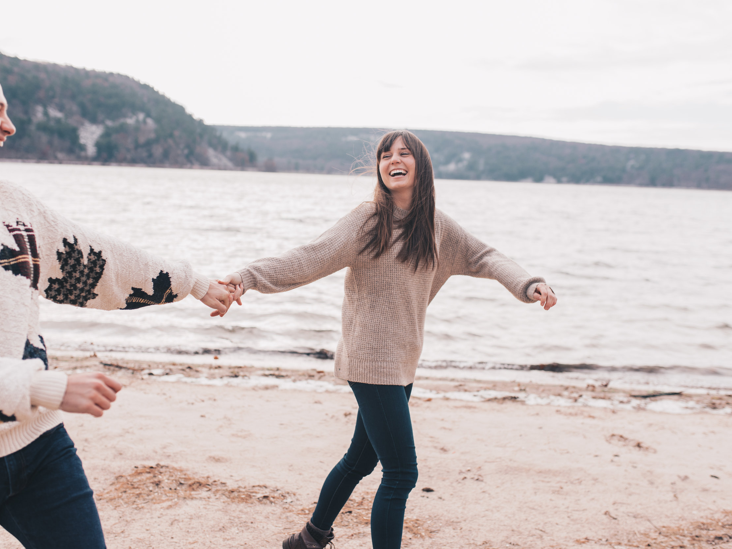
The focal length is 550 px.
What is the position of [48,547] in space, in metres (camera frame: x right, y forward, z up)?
(-1.08, 1.85, -0.92)

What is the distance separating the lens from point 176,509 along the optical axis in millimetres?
3583

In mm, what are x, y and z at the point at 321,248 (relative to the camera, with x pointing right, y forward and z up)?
(-235, 2873, 135)

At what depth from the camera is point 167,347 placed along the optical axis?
8.13 meters

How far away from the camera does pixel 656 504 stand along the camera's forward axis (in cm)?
399

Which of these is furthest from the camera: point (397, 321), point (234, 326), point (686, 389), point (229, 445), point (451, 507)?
point (234, 326)

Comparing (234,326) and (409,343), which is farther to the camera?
(234,326)

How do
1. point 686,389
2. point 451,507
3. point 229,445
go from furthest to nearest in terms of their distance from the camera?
point 686,389 → point 229,445 → point 451,507

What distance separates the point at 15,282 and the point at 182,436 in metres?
3.22

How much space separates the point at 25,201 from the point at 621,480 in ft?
14.5

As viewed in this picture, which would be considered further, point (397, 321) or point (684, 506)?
point (684, 506)

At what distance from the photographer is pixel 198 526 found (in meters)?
3.42

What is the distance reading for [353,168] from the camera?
3.62 m

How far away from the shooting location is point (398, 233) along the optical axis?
2.94 meters

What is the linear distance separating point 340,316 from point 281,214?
26.6 m

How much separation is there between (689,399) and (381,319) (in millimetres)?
5777

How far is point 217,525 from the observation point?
3.45 metres

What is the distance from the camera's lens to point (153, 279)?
2.47 meters

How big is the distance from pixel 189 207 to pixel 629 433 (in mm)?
34394

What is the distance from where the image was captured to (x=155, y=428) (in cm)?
481

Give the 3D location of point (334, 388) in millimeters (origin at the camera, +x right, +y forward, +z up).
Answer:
(-363, 6354, -1321)

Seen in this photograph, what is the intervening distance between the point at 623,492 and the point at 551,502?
622mm

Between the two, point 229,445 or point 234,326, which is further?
point 234,326
